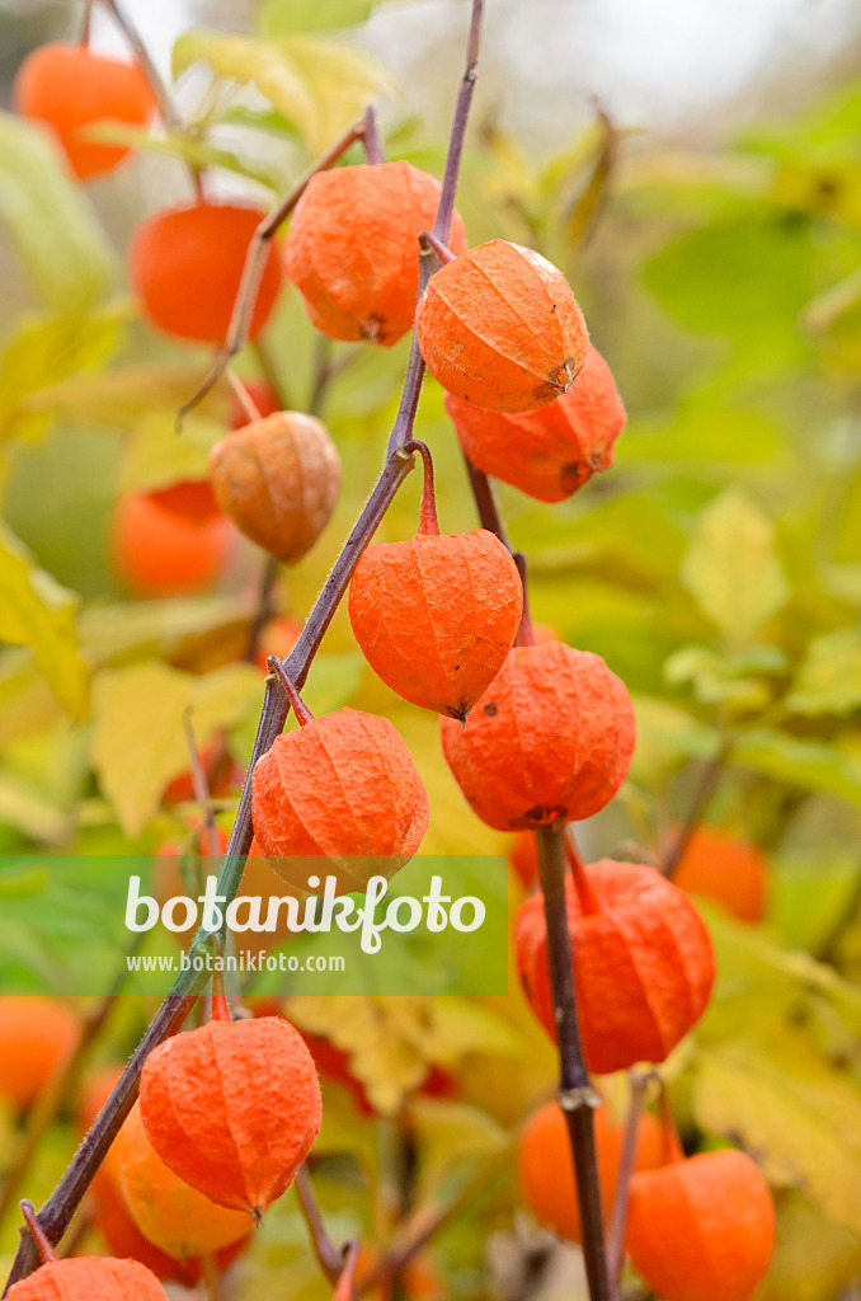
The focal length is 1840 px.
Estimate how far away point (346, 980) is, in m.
0.602
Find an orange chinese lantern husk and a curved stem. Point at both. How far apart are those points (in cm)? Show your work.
Orange chinese lantern husk: at (622, 963), depth ≈ 42.2 cm
Curved stem: at (258, 267), depth ≈ 41.7 cm
Gap across the image ≈ 18.0 cm
Depth gap = 42.2 − 41.7 = 0.5 cm
Distance = √(gap across the image² + depth gap²) = √(18.0² + 0.5²) = 18.0 cm
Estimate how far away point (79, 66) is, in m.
0.730
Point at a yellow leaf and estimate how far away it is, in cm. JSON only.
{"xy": [292, 76], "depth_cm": 55.6}
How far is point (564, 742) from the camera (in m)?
0.389
